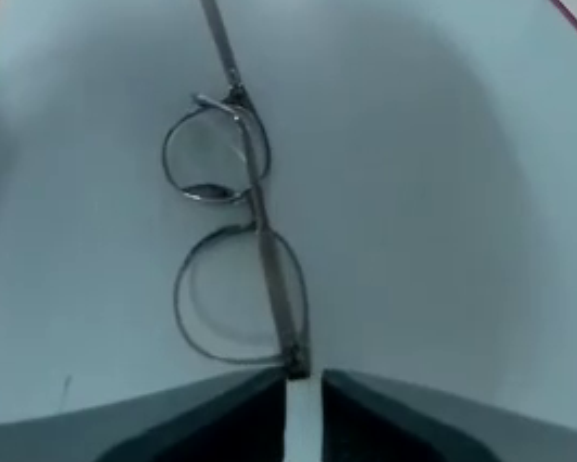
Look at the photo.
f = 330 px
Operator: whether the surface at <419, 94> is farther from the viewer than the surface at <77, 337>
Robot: yes
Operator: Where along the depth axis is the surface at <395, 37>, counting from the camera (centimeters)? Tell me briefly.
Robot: About 18.7cm.
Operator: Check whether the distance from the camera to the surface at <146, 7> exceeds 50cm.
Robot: no
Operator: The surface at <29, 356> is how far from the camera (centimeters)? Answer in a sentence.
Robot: The camera is 13.3cm from the surface at <29, 356>.
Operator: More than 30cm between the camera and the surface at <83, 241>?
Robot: no
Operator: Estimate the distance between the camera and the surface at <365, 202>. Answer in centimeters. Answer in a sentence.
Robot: I'd estimate 15.1cm.
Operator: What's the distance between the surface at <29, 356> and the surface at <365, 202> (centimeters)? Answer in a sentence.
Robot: I get 18.0cm.
